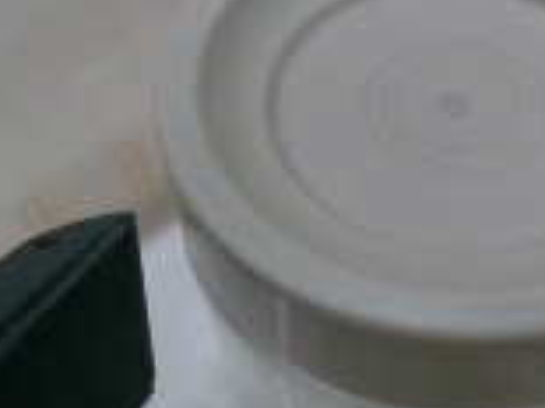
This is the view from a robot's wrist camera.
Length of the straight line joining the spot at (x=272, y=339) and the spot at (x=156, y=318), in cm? 9.8 cm
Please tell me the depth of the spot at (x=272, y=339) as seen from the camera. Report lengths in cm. 9.2 cm
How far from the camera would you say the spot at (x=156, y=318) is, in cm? 18.6 cm
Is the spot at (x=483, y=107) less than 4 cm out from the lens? no
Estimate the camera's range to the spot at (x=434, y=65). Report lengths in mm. 105 mm
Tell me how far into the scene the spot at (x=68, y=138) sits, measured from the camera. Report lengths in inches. 7.1 in
